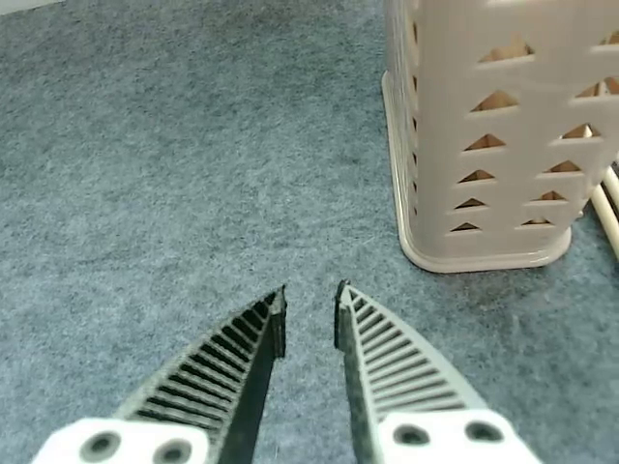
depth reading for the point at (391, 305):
7.4 in
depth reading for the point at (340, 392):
6.8 in
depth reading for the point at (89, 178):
10.5 in
